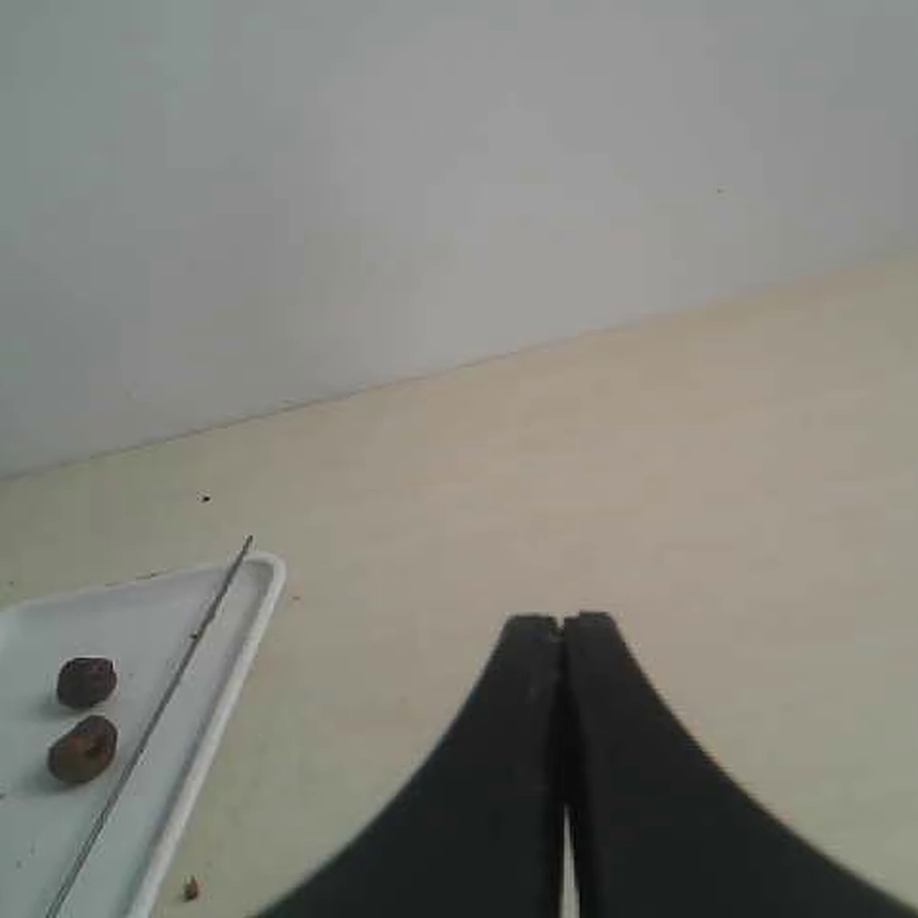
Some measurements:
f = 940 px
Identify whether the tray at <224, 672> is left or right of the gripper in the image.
left

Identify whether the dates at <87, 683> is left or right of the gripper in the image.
left

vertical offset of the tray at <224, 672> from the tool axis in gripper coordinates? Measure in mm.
down by 196

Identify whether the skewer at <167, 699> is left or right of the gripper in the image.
left

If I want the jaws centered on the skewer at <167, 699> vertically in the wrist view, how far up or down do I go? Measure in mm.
down by 203

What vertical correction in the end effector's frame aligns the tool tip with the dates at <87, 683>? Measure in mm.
down by 199

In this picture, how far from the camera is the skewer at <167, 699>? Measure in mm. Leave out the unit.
444

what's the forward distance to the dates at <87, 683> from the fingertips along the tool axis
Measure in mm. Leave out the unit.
277

